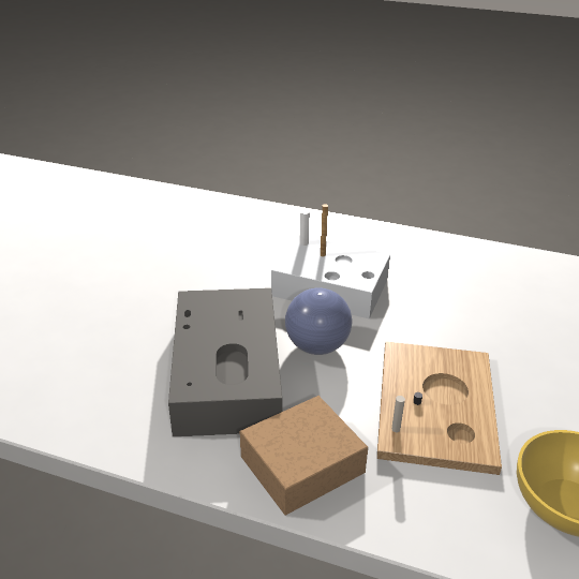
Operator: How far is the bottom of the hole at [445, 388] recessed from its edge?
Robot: 0.7 centimeters
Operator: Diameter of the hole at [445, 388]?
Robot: 4.6 centimeters
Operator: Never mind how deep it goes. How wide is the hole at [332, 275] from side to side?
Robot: 1.8 centimeters
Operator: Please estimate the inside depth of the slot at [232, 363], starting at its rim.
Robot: 1.0 centimeters
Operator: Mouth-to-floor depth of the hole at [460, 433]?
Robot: 0.8 centimeters
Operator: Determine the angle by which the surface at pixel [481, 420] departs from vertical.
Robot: 90°
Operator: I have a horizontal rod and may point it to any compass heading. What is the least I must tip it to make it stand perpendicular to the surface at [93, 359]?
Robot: 90°
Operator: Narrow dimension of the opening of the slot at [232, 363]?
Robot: 3.2 centimeters
